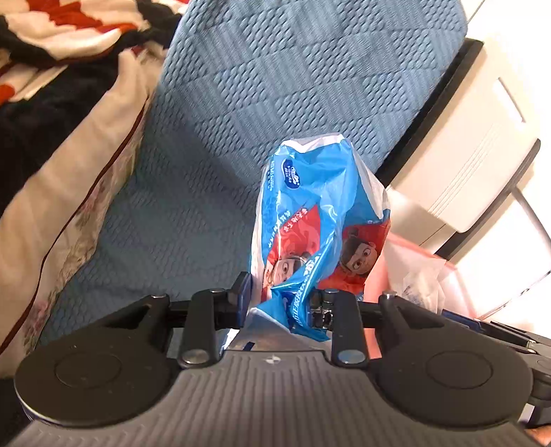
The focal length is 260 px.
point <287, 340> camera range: 0.112 m
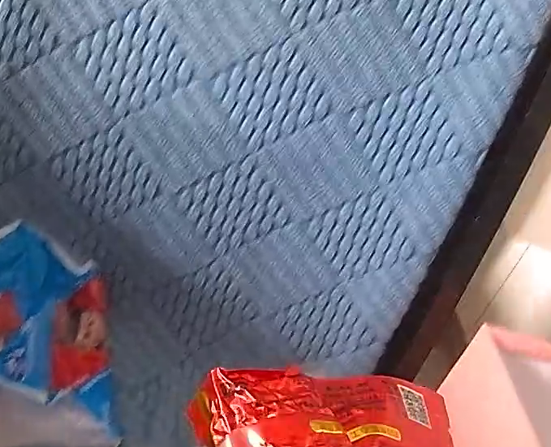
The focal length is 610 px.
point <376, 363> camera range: 0.469 m
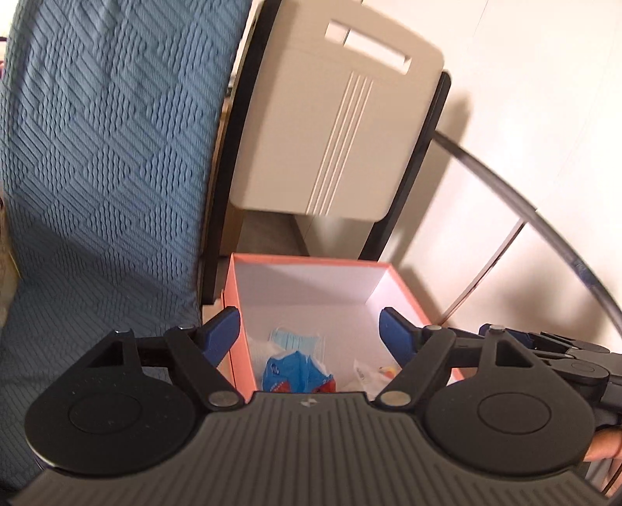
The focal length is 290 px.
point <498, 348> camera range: 0.081 m
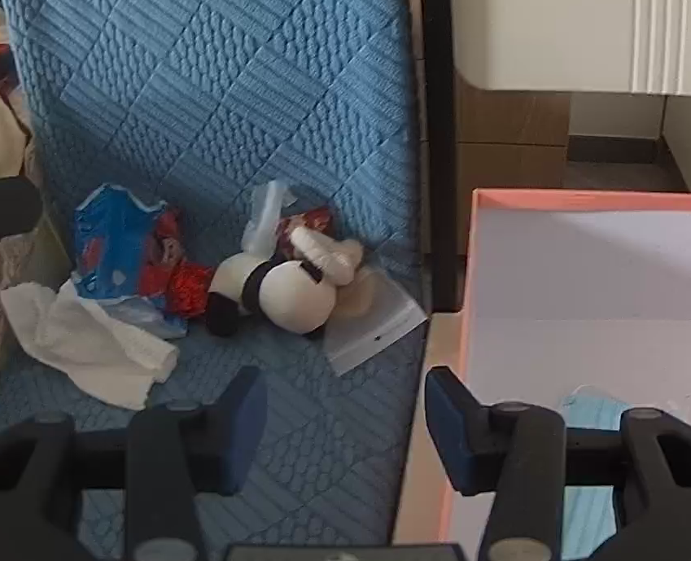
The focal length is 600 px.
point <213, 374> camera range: 0.462 m
